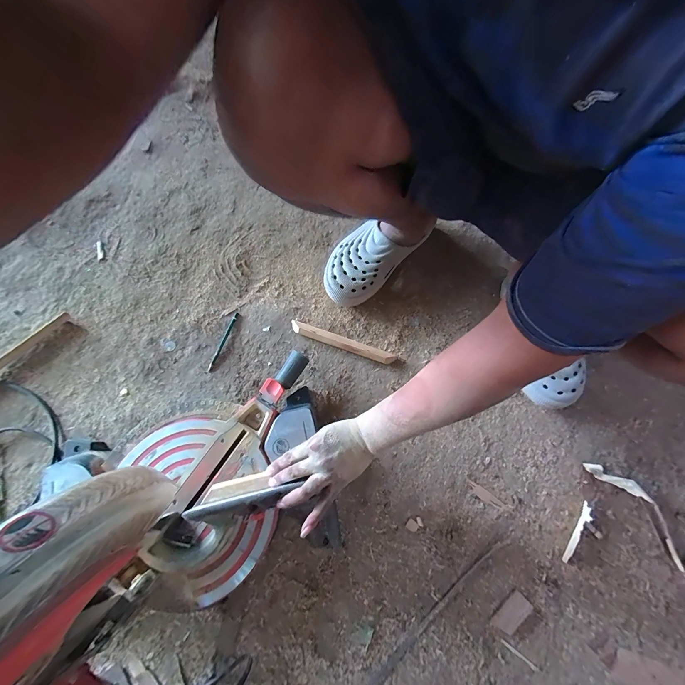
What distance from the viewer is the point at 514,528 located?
0.558m

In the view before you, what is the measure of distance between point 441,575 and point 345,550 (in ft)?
0.575

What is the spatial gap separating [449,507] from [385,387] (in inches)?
9.78

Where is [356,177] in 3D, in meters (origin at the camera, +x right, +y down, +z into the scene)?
(0.012, -0.147, 0.273)

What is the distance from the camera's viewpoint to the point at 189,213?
0.689 meters

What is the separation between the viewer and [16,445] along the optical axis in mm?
570

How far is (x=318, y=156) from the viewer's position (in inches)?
9.71

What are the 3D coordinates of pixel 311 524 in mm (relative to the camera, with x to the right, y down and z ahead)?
(-42, 244, 411)

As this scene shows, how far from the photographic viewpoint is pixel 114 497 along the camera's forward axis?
0.783 feet

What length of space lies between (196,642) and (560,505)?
664 millimetres

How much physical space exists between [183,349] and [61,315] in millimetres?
250

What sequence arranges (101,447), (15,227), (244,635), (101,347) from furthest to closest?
(101,347)
(101,447)
(244,635)
(15,227)

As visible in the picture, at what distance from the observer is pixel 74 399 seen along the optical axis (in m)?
0.594

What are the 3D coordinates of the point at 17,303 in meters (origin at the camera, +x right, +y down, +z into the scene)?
(-0.668, -0.080, 0.630)

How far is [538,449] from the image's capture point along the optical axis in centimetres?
59.0

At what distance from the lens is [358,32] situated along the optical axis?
214mm

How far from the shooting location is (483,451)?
590mm

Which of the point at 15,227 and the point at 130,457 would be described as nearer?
the point at 15,227

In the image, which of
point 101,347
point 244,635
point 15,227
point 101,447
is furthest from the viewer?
point 101,347

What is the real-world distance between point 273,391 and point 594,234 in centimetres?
45.9

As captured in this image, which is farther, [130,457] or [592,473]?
[592,473]

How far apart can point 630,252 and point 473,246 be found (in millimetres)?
543

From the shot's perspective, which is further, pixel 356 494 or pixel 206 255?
pixel 206 255
